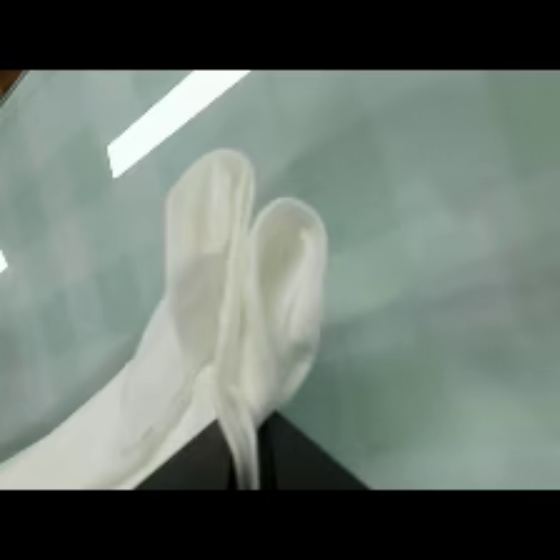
> Where along the depth axis is the spot at (451, 86), counting from the camera? A rough figure will do.
7 inches
> How far is the spot at (61, 158) from where the picture was taken? A rough figure will do.
14 inches
> Can you tell how far the spot at (543, 418) is from the camera? A rough figure will do.
7 inches
> Work out which of the spot at (321, 403) and the spot at (158, 171) is closer to the camera.
the spot at (321, 403)
